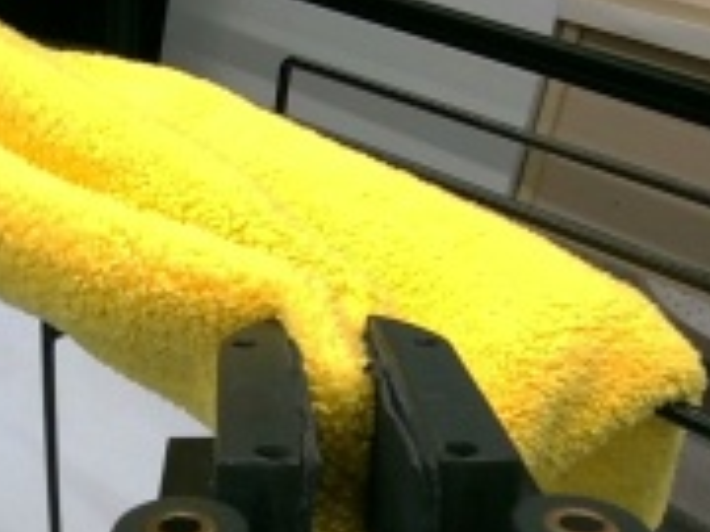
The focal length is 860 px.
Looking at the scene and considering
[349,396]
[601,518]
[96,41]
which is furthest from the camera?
[96,41]

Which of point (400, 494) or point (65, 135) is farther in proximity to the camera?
point (65, 135)

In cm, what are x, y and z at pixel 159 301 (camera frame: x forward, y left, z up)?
(11.6, 2.7, -0.5)

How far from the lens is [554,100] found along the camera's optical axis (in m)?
1.447

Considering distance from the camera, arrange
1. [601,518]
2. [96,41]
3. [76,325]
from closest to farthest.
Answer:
[601,518]
[76,325]
[96,41]

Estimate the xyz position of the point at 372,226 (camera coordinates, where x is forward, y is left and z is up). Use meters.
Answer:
(0.146, -0.002, 0.006)

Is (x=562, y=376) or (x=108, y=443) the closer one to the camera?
(x=562, y=376)

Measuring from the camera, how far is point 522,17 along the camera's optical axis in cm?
139.9

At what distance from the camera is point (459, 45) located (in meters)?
1.162

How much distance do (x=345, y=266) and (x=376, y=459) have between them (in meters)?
0.043

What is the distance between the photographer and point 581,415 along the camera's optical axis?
122mm

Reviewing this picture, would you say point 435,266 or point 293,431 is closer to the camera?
point 293,431

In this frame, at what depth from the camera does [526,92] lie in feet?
4.724

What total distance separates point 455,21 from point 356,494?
112.1 centimetres

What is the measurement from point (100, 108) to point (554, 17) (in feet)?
4.329

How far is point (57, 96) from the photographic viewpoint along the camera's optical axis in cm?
14.7

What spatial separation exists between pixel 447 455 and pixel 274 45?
1711mm

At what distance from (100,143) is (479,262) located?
64 mm

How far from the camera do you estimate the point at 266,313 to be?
4.38 inches

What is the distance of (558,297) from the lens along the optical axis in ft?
0.432

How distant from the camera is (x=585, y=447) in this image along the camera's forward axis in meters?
0.124

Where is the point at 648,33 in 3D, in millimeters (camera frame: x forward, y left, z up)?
(1298, -409, 325)

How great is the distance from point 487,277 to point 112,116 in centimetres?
6.7
